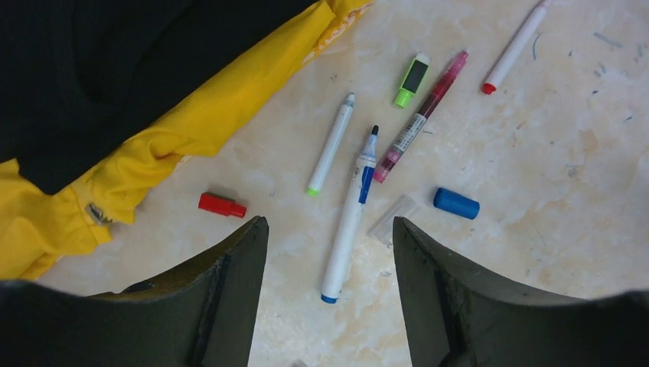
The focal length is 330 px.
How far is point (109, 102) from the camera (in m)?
0.207
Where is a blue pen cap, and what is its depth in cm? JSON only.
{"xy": [449, 202], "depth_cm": 24.5}
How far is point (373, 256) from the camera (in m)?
0.262
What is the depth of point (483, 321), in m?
0.060
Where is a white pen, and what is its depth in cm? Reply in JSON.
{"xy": [366, 162], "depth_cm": 24.1}
